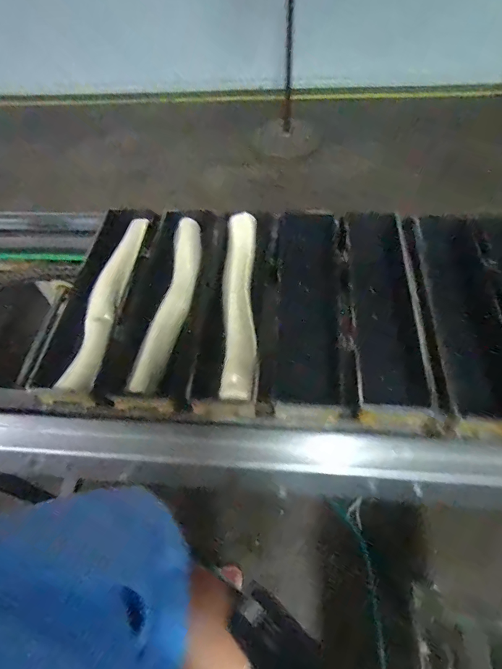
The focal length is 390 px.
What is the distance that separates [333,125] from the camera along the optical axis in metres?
2.022

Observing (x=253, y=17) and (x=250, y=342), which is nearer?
(x=250, y=342)

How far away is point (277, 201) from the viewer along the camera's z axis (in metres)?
2.312

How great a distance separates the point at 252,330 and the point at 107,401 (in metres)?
0.232

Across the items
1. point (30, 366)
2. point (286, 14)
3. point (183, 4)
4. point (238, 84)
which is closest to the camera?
point (30, 366)

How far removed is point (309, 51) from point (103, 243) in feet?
6.269

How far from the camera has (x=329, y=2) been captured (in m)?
1.871

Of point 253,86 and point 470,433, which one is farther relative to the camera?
point 253,86

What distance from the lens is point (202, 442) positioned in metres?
0.550

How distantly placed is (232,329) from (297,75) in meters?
2.072

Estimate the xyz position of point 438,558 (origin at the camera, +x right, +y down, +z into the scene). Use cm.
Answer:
(29.7, 35.4, 62.0)

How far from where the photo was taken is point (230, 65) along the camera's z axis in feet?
6.612

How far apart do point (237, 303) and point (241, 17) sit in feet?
6.281

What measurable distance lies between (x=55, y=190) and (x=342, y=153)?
1.646m

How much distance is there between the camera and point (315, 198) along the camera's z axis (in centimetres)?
226.3

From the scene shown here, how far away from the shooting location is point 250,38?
6.379 feet

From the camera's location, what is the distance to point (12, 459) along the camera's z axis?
1.977 feet

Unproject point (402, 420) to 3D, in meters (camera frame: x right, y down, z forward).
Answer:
(0.196, 0.111, 0.509)

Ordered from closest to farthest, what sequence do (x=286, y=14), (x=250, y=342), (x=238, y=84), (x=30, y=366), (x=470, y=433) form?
(x=470, y=433) < (x=250, y=342) < (x=30, y=366) < (x=286, y=14) < (x=238, y=84)

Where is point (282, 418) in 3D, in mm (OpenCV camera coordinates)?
(42, 111, 522)

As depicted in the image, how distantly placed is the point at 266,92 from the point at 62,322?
1.917m

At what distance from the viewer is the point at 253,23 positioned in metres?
1.896

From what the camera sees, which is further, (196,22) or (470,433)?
(196,22)
